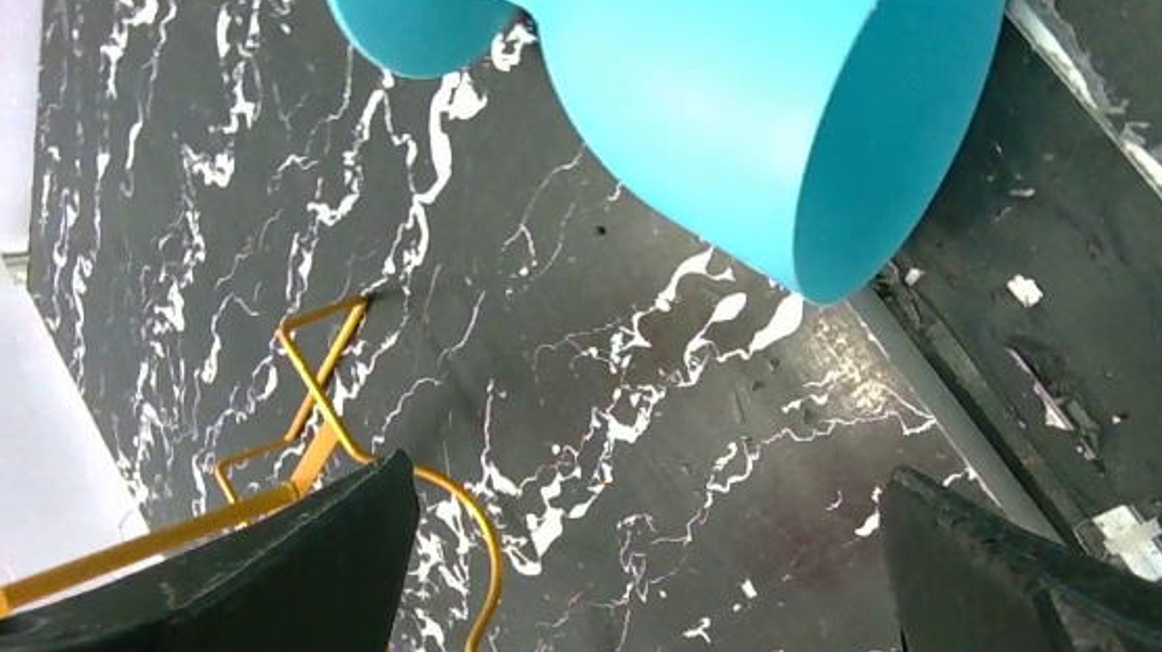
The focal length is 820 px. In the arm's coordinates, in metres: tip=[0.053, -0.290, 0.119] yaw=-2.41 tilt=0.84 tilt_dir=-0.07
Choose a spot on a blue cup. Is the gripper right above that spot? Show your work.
Blue cup: pixel (768, 49)
Spot straight below the gripper: (888, 355)
Error right in the picture ~ 0.002 m
Error up in the picture ~ 0.076 m
Picture right, in the arm's axes = (cos(yaw), sin(yaw)) = (cos(-2.41), sin(-2.41)) = (-0.744, -0.668)
Picture up, in the arm's axes = (-sin(yaw), cos(yaw)) = (0.668, -0.744)
Move = error right * picture right + error up * picture up = 0.002 * (-0.744, -0.668) + 0.076 * (0.668, -0.744) = (0.049, -0.058) m
Target = tip + move = (0.053, -0.290) + (0.049, -0.058) = (0.102, -0.348) m
Distance to move = sqrt(0.049**2 + (-0.058)**2) = 0.076 m
Lined up (within 0.02 m)? 0.076 >= 0.02, so no
